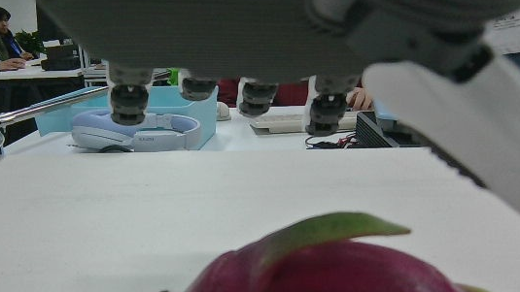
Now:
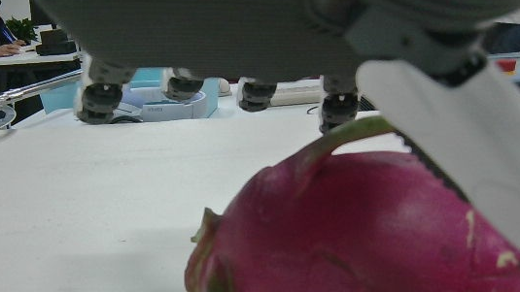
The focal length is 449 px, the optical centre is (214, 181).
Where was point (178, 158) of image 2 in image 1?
[163, 196]
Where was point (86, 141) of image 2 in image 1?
[72, 172]
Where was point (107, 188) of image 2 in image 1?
[85, 229]
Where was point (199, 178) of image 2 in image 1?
[182, 220]
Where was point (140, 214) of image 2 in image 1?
[115, 262]
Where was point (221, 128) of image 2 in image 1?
[211, 162]
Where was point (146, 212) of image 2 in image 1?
[121, 261]
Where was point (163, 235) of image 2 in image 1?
[136, 289]
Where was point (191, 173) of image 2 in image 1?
[175, 214]
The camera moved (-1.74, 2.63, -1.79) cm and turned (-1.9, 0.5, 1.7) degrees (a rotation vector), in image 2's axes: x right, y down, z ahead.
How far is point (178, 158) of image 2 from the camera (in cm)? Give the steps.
In image 1: (163, 196)
Lens distortion: small
Without the rotation = (163, 196) rotated by (1.9, -0.5, -1.7) degrees = (159, 183)
Parallax in y = 183 − 158 = 25 px
Pixels from centre = 183 − 181 = 2 px
Depth = (focal length × move down − pixels from centre × move ahead) ÷ parallax = (449 × 2.63 − 2 × (-1.79)) ÷ 25 = (1180.87 − (-3.58)) ÷ 25 = 1184.45 ÷ 25 = 47.4 cm
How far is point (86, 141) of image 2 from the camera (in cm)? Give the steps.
In image 1: (72, 172)
Lens distortion: small
Without the rotation = (72, 172) rotated by (1.9, -0.5, -1.7) degrees = (67, 161)
Parallax in y = 161 − 141 = 20 px
Pixels from centre = 161 − 181 = -20 px
Depth = (focal length × move down − pixels from centre × move ahead) ÷ parallax = (449 × 2.63 − (-20) × (-1.79)) ÷ 20 = (1180.87 − 35.8) ÷ 20 = 1145.07 ÷ 20 = 57.3 cm
